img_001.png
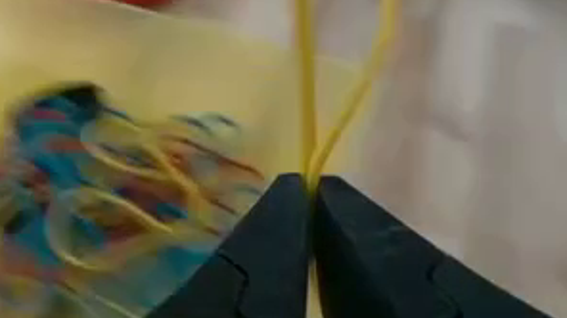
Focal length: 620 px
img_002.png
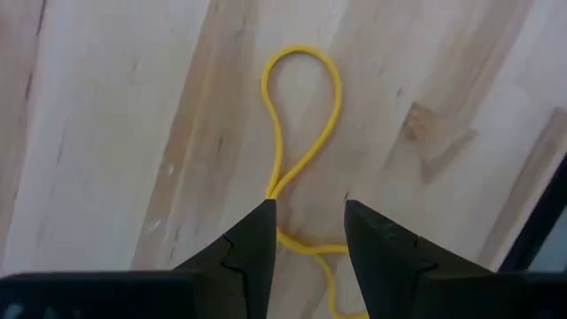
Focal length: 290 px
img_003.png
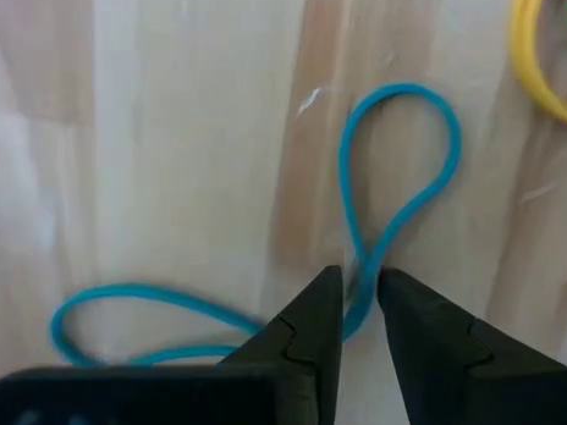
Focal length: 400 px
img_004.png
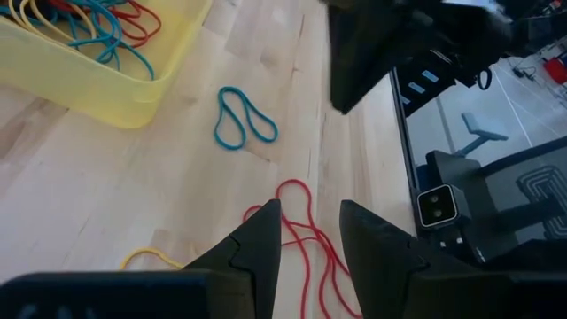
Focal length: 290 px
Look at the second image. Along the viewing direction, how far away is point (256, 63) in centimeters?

10.6 cm.

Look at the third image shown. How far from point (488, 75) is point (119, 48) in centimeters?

7.2 cm.

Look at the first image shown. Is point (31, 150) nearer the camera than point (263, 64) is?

Yes.

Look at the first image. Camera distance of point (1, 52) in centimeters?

40.4 cm.

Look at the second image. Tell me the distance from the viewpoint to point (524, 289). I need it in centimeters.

3.6 cm.

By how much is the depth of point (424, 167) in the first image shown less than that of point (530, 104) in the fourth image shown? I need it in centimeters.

380.2 cm.

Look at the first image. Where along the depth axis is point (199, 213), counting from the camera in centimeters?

31.5 cm.

